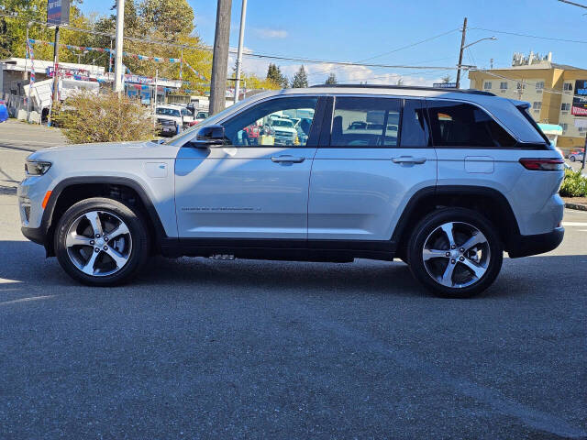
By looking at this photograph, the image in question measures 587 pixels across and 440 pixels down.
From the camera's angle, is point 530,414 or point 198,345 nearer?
point 530,414

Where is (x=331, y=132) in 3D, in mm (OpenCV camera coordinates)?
(343, -790, 6277)

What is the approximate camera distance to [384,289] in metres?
6.78

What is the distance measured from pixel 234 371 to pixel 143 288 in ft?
7.80

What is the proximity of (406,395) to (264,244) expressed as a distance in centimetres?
255

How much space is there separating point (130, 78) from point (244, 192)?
51.7 m

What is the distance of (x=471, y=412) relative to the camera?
3734 mm

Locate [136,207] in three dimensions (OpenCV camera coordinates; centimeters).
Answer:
(-144, -11, 636)

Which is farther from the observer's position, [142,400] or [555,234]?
[555,234]

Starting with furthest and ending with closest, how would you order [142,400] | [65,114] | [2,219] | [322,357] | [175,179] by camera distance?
[65,114] → [2,219] → [175,179] → [322,357] → [142,400]

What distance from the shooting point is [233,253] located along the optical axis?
6.28 metres

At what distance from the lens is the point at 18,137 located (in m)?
29.1

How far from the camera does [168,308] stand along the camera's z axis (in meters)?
5.64

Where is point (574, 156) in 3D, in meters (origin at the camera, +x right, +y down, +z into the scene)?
(29.10, -6.60, 72.06)

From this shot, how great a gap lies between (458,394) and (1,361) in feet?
8.94

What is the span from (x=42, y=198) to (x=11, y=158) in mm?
14142

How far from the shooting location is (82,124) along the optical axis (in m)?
12.1

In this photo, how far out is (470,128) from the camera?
633cm

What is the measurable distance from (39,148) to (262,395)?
72.0ft

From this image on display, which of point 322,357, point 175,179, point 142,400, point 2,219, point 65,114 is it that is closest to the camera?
point 142,400

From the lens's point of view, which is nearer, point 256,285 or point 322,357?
point 322,357

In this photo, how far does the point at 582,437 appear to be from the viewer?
3.48 metres

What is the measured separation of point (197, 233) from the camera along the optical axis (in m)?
6.20
